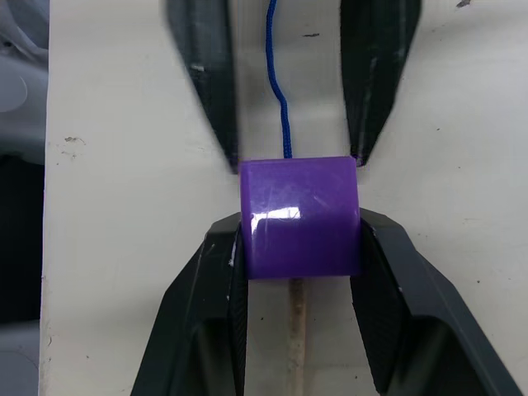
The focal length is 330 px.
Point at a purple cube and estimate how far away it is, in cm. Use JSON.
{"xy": [300, 217], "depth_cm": 7.9}
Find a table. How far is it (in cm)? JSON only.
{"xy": [124, 108], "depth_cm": 11.8}
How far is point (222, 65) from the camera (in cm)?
8.2
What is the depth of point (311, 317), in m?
0.092
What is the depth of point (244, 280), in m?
0.080
